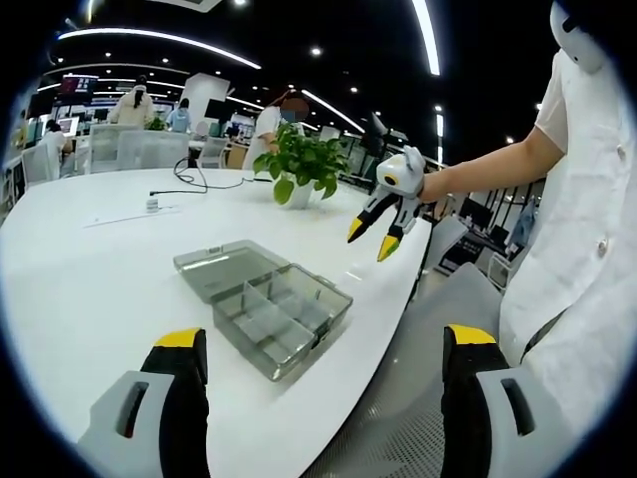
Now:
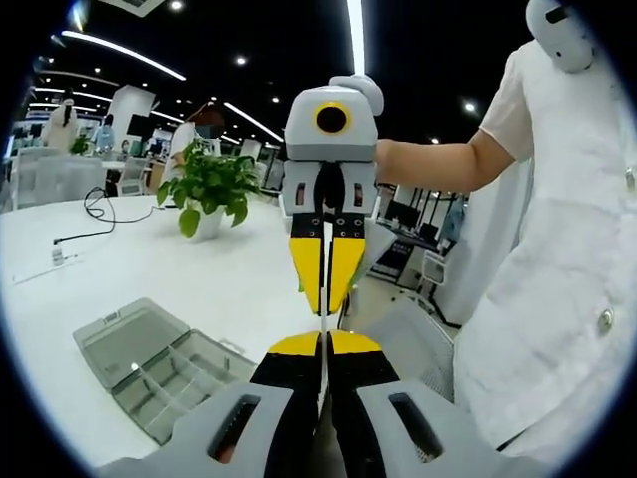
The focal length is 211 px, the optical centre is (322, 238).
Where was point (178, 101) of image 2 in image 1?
[254, 88]
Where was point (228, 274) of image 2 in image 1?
[318, 236]
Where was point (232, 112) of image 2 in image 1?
[311, 99]
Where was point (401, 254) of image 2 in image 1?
[471, 253]
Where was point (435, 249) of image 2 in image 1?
[503, 253]
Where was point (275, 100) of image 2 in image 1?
[353, 90]
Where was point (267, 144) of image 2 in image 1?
[346, 132]
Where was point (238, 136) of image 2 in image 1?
[316, 123]
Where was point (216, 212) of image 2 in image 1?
[308, 185]
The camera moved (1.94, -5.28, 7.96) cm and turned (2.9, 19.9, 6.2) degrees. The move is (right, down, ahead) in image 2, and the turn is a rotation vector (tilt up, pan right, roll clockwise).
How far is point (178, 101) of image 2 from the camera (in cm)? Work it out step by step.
In image 1: (254, 88)
Lens distortion: too large to triangulate
Depth ≈ 374.3 cm
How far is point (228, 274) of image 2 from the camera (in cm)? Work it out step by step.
In image 1: (318, 236)
Lens distortion: too large to triangulate
Depth ≈ 48.9 cm
